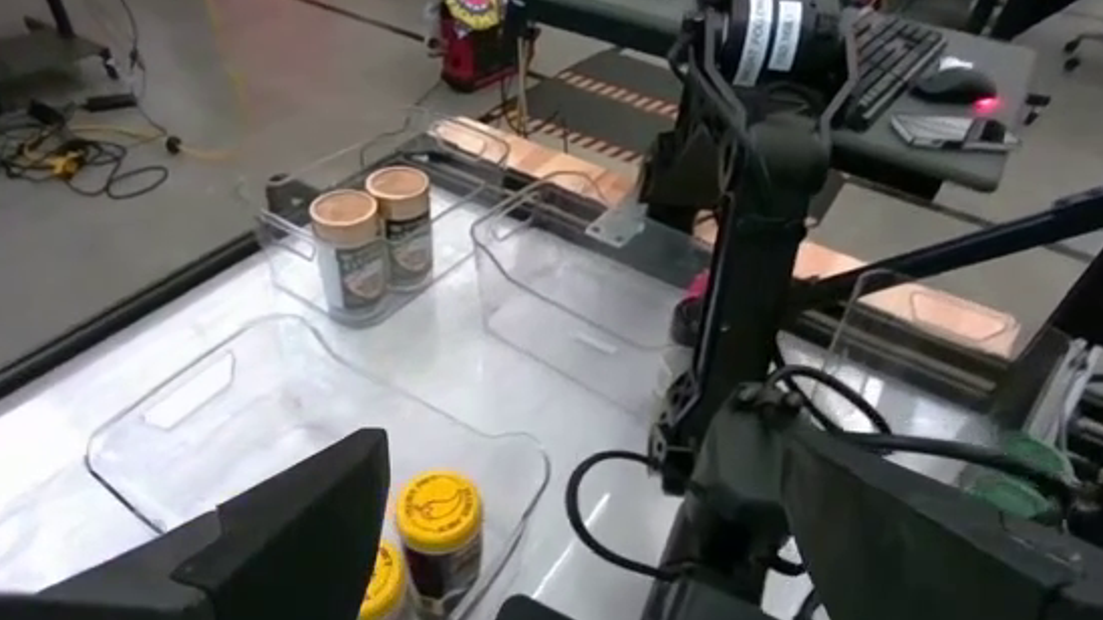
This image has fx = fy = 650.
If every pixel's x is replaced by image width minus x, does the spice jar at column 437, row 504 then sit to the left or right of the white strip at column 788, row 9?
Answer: right
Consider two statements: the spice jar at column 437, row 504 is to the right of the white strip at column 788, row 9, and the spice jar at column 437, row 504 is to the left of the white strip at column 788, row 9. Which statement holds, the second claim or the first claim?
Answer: the second claim
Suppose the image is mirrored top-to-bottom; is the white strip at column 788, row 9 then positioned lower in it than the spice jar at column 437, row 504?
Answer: yes
